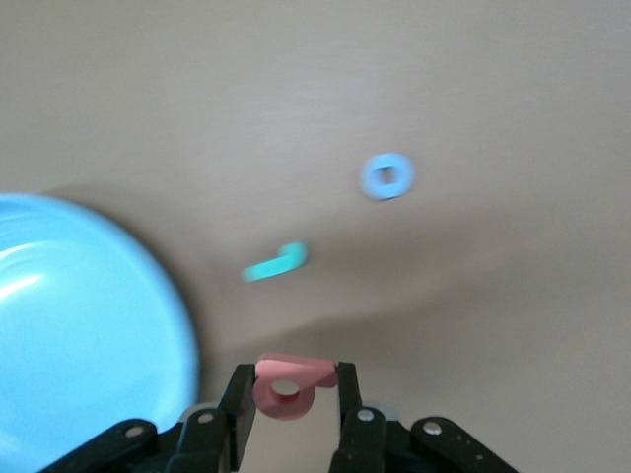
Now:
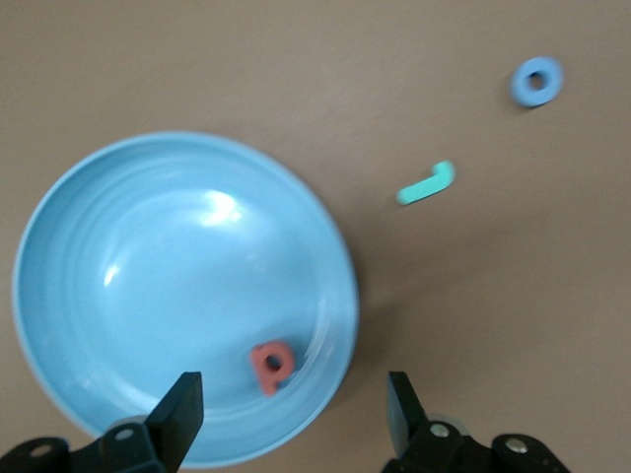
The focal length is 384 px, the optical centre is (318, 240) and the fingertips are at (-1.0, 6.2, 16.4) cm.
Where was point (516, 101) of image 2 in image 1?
[366, 193]
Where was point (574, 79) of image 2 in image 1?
[426, 176]
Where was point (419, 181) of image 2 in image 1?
[267, 261]
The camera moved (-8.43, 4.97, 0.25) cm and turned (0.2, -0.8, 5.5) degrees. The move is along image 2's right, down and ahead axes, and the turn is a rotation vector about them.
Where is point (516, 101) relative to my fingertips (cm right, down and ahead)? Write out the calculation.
Same point in image 1: (366, 193)
Lens distortion: small
With the camera's turn undone = (366, 193) rotated by (-0.2, 0.8, -5.5) degrees = (367, 190)
Parallax in x = 367 - 516 = -149 px
Pixels from centre = 367 - 318 = 49 px
Depth = (focal length * move right - pixels from centre * move ahead) / parallax = (384 * (-8.43) - 49 * 0.25) / (-149) = (-3237.12 - 12.25) / (-149) = -3249.37 / (-149) = 21.8 cm
Right of the camera ~ 11.4 cm
Down from the camera ~ -8.0 cm
Offset = (right, down, depth) - fingertips = (11.4, -8.0, 21.8) - (-1.0, 6.2, 16.4) = (12.4, -14.2, 5.4) cm
Between the fingers? no
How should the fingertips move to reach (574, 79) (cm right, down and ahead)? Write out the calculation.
Same point in image 1: (426, 176)
Lens distortion: small
With the camera's turn undone = (426, 176) rotated by (-0.2, 0.8, -5.5) degrees = (425, 167)
Parallax in x = 425 - 574 = -149 px
Pixels from centre = 425 - 318 = 107 px
Depth = (focal length * move right - pixels from centre * move ahead) / parallax = (384 * (-8.43) - 107 * 0.25) / (-149) = (-3237.12 - 26.75) / (-149) = -3263.87 / (-149) = 21.9 cm
Right of the camera ~ 14.8 cm
Down from the camera ~ -9.3 cm
Offset = (right, down, depth) - fingertips = (14.8, -9.3, 21.9) - (-1.0, 6.2, 16.4) = (15.8, -15.5, 5.5) cm
Between the fingers? no
